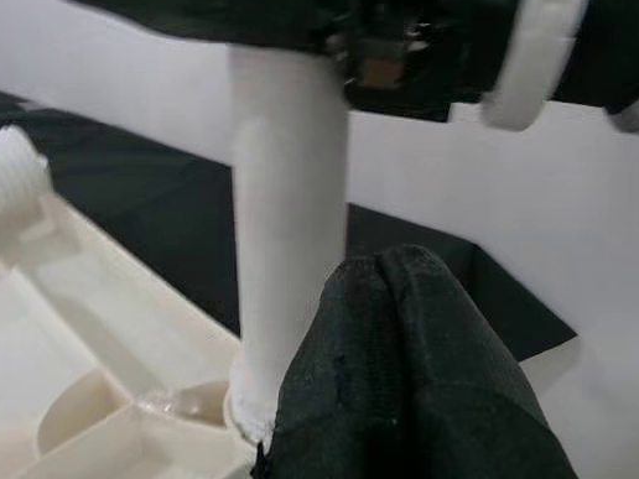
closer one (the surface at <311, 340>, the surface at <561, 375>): The surface at <311, 340>
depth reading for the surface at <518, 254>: 39.4 cm
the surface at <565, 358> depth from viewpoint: 40.9 cm
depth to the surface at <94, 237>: 35.6 cm
